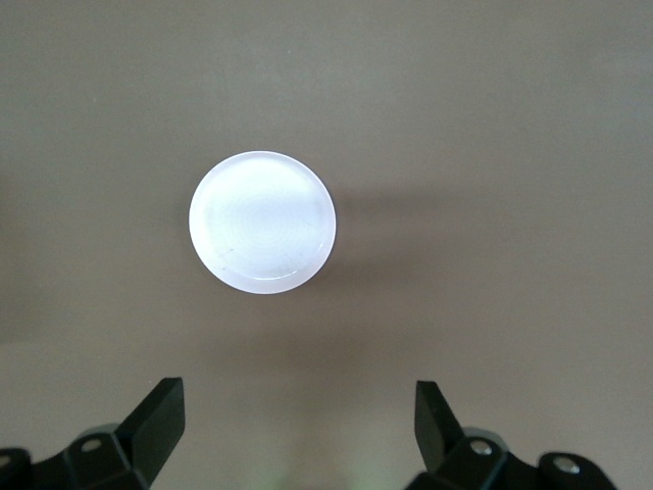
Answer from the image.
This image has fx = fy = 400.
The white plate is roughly 184 millimetres across.
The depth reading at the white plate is 515 millimetres.
